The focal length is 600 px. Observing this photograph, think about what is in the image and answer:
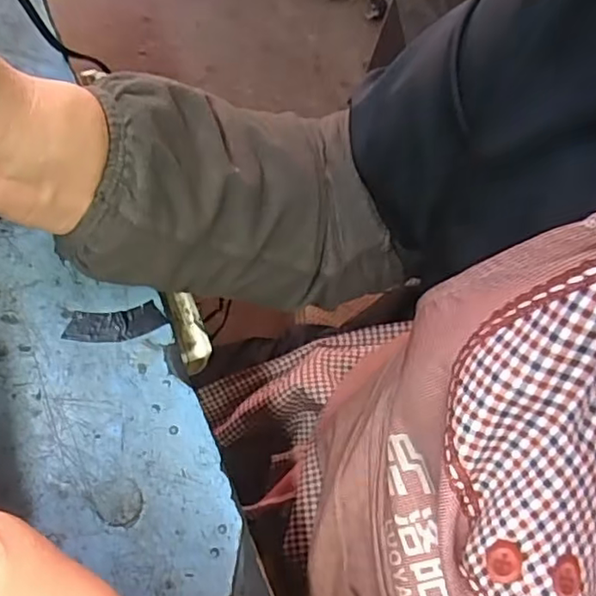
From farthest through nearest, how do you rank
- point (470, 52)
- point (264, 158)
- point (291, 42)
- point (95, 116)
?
point (291, 42) > point (264, 158) > point (470, 52) > point (95, 116)

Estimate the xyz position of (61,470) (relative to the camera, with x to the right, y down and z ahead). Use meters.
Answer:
(-0.125, 0.091, 0.291)

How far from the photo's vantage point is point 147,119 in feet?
0.91

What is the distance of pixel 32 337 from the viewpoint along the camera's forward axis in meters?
0.31

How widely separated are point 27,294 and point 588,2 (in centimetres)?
27.9

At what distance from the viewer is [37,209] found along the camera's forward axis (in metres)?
0.27

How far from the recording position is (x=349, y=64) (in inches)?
55.94

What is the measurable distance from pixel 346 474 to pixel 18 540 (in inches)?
10.01

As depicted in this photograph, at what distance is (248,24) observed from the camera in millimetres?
1459

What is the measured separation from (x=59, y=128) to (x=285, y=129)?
0.15m

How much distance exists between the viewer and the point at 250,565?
294 mm

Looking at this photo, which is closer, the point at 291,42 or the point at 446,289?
the point at 446,289

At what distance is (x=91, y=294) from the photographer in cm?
32.8

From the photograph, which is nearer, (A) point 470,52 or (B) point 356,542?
(A) point 470,52

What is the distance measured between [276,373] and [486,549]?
343 millimetres

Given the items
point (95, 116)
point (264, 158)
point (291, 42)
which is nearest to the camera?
point (95, 116)

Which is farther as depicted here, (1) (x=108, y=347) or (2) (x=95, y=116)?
(1) (x=108, y=347)

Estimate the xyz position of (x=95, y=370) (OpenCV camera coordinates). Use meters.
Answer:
(-0.112, 0.041, 0.313)

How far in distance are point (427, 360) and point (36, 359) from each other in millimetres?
205

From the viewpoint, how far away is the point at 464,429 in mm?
263

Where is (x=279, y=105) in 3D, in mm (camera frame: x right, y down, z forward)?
(-60, -409, 1403)

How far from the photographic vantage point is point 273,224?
342 millimetres

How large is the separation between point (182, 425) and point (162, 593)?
0.281 feet
